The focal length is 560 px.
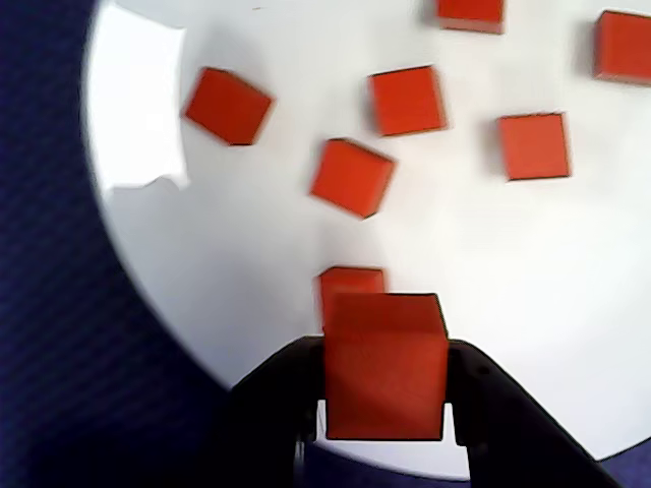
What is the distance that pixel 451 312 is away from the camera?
0.219 m

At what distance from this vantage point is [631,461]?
0.647 feet

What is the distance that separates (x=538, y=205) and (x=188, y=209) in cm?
15.2

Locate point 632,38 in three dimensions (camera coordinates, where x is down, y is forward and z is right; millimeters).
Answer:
(-73, 166, 96)

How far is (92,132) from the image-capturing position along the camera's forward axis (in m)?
0.245

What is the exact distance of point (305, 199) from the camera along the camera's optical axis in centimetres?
22.9

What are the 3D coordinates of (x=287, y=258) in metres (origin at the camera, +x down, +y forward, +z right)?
(0.008, 0.235, -0.033)

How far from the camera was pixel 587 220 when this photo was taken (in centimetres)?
20.2

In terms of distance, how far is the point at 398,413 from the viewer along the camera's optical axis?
106 mm

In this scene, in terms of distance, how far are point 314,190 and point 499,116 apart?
0.076 m

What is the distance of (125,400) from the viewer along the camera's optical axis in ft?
0.795

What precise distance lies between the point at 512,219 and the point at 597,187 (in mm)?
37

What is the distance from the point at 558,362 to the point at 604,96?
4.26 inches

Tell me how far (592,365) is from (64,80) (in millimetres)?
285

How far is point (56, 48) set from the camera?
0.768ft

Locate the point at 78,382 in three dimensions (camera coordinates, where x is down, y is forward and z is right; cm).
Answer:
(7.1, 23.7, -14.4)

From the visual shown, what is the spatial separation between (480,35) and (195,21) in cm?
12.9

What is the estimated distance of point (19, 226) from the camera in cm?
23.2
